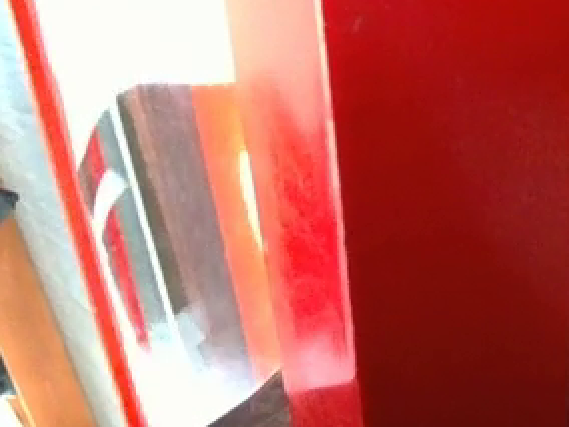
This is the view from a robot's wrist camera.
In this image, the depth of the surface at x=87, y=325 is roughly 67.5cm.
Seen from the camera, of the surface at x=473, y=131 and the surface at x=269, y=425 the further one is the surface at x=269, y=425.
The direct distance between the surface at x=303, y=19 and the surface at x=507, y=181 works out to 2.1cm.
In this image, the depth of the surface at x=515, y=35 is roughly 6.5cm.
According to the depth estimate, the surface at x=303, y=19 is 6.4cm from the camera.
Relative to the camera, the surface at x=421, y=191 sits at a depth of 6.8cm.
